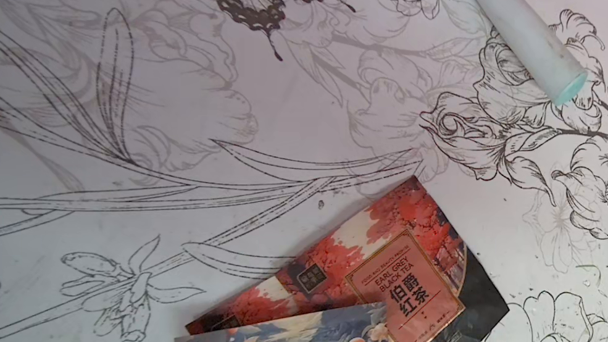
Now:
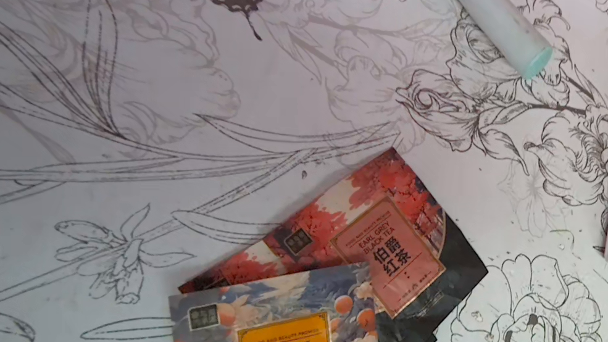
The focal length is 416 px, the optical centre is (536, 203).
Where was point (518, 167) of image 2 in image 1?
[545, 197]
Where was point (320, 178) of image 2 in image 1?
[337, 208]
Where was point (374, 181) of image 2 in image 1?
[393, 213]
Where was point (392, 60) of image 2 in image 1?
[418, 82]
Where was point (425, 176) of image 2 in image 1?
[447, 206]
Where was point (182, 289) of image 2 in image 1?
[189, 328]
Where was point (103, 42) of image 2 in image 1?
[118, 62]
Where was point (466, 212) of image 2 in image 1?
[489, 245]
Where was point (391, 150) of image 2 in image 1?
[413, 179]
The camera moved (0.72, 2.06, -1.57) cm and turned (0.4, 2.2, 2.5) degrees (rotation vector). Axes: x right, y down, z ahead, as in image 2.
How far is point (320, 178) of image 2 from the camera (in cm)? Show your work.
Match in image 1: (337, 208)
Lens distortion: small
Corrected for the turn = (337, 208) rotated by (-0.4, -2.2, -2.5) degrees = (317, 220)
Disparity in y = 220 - 178 = 42 px
Pixels from centre = 220 - 203 = 17 px
Depth = (focal length * move down - pixels from centre * move ahead) / disparity = (416 * 2.06 - 17 * (-1.57)) / 42 = (856.96 - (-26.69)) / 42 = 883.65 / 42 = 21.0 cm
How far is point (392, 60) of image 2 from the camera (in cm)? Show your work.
Match in image 1: (418, 82)
Lens distortion: small, but non-square pixels can throw off triangulation
Estimated depth: about 24.8 cm
